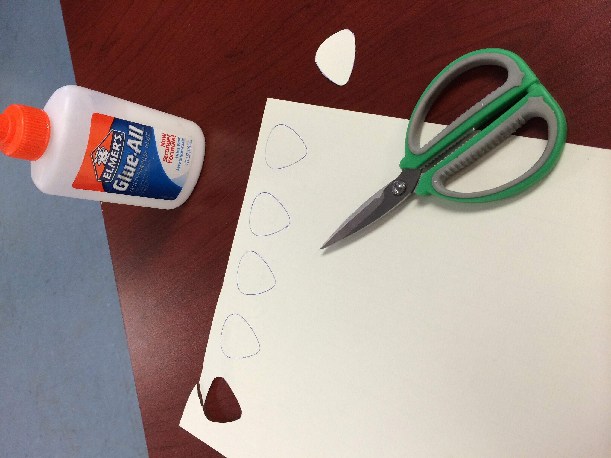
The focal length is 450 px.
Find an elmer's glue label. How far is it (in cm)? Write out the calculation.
Pixel: (134, 159)
Edges: (85, 153), (189, 165)
Apparent size = √((189 − 85)² + (165 − 153)²) = 105 px
True size ≈ 7.1 cm
Distance = focal length × true size / apparent size = 450 × 7.1 / 105 = 30.4 cm
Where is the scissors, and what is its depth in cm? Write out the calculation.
Pixel: (467, 140)
Edges: (321, 248), (542, 87)
Apparent size = √((542 − 321)² + (248 − 87)²) = 273 px
True size ≈ 15.8 cm
Distance = focal length × true size / apparent size = 450 × 15.8 / 273 = 26.0 cm
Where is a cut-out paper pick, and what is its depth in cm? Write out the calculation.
Pixel: (337, 57)
Edges: (332, 81), (342, 30)
Apparent size = √((342 − 332)² + (81 − 30)²) = 52 px
True size ≈ 3.6 cm
Distance = focal length × true size / apparent size = 450 × 3.6 / 52 = 31.2 cm
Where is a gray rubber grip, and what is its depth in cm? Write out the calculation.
Pixel: (496, 140)
Edges: (437, 191), (552, 111)
Apparent size = √((552 − 437)² + (191 − 111)²) = 140 px
True size ≈ 7.8 cm
Distance = focal length × true size / apparent size = 450 × 7.8 / 140 = 25.1 cm
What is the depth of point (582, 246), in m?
0.251
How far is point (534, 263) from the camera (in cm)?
26.0
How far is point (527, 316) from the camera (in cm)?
26.0
